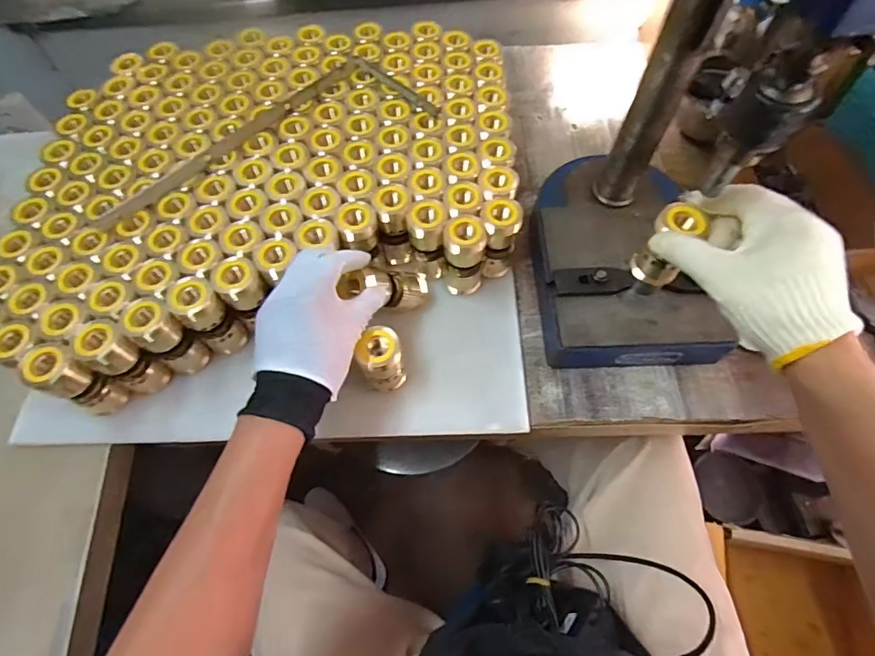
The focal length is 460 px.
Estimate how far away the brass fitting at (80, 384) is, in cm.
42.8
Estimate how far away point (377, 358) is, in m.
0.419
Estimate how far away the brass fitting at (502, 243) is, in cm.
49.1
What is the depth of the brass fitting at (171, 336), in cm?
45.2
